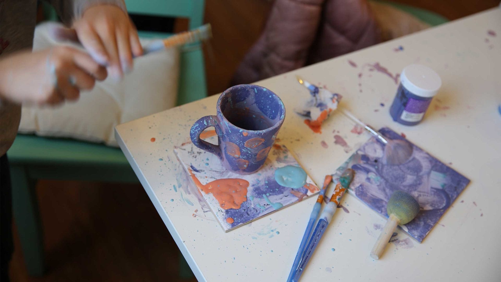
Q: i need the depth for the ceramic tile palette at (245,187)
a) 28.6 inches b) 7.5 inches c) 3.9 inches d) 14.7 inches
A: a
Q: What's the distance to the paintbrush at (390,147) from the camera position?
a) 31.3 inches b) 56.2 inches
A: a
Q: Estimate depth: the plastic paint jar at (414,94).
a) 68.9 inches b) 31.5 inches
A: b
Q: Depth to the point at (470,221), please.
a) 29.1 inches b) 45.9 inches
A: a
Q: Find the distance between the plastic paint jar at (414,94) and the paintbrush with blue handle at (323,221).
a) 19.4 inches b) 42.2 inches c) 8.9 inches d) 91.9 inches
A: c
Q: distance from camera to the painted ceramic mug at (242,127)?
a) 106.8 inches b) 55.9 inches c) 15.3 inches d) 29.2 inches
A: d
